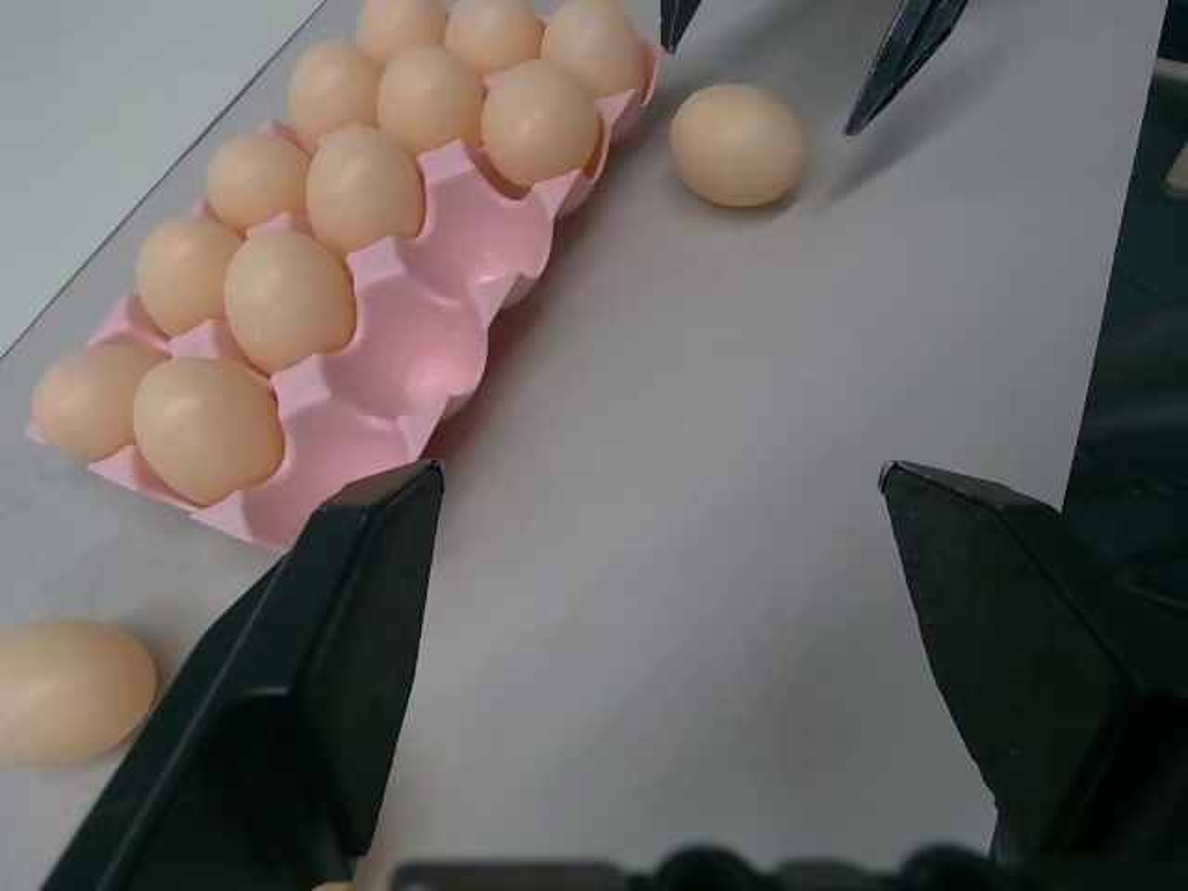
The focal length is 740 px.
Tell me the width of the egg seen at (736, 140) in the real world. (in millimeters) 45 millimeters.
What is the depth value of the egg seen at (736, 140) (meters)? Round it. 0.23 meters.
